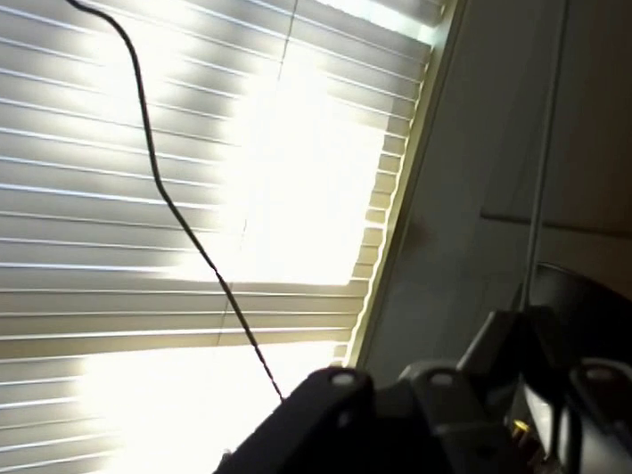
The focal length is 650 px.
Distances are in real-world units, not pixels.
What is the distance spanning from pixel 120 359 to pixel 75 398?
53 millimetres

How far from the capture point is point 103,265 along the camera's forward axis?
2.045 feet

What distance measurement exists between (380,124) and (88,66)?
1.024ft

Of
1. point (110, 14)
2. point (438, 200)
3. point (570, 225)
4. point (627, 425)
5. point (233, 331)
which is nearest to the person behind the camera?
point (627, 425)

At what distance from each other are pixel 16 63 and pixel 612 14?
76.5 cm

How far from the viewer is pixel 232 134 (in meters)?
0.645

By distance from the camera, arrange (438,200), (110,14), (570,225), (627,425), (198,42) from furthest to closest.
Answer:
1. (570,225)
2. (438,200)
3. (198,42)
4. (110,14)
5. (627,425)

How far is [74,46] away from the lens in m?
0.545

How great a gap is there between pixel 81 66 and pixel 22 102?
5.2 centimetres

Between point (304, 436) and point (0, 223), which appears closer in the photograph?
point (304, 436)

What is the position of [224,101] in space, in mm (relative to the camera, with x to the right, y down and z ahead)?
(-84, -127, 628)

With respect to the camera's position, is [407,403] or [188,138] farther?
[188,138]

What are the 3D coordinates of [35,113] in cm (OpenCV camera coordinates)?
(-21.7, -9.6, 54.7)

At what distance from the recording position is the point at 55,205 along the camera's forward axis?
580 mm

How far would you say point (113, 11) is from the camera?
55.1cm

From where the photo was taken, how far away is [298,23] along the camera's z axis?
2.102 feet

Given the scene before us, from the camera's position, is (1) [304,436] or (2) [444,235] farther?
(2) [444,235]

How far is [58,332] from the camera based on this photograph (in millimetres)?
624

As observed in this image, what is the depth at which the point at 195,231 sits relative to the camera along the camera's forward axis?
0.664 metres

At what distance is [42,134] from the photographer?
0.555m

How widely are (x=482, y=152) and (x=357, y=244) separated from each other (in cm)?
20.7

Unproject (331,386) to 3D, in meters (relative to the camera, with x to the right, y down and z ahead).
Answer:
(0.003, 0.026, 0.114)

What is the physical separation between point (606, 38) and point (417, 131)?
1.227 feet
